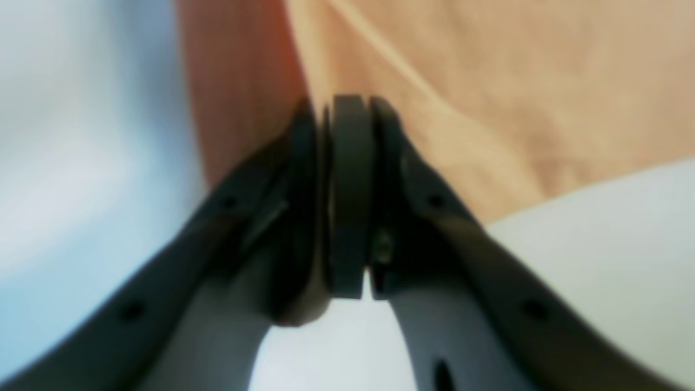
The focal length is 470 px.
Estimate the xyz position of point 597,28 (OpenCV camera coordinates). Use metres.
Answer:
(0.083, -0.056, 0.154)

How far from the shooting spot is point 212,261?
0.072 m

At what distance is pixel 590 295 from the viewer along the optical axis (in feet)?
0.519

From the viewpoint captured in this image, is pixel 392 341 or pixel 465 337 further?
pixel 392 341

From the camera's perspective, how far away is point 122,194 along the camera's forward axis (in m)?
0.105

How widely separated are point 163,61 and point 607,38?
0.462 feet

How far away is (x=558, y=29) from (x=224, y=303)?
13.4cm

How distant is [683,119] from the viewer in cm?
16.7

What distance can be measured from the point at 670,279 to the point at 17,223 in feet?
0.643

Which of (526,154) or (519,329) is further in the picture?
(526,154)

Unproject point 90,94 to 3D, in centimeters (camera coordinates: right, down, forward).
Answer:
(-5.7, -2.3, 10.2)

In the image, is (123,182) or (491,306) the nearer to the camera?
(491,306)

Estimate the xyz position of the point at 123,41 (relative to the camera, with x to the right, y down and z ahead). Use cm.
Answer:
(-5.1, -3.5, 10.4)

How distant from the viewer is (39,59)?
9.9 cm

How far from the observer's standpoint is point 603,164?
158 millimetres

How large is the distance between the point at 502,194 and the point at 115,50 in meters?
0.113

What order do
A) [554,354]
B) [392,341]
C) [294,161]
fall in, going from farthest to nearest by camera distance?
1. [392,341]
2. [294,161]
3. [554,354]

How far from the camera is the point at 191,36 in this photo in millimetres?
109

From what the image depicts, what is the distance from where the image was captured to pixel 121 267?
0.106m

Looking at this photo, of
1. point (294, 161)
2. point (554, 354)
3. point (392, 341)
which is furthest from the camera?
point (392, 341)

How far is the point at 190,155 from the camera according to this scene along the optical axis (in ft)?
0.360

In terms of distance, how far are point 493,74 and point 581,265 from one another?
0.069m

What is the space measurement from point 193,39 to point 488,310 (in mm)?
88
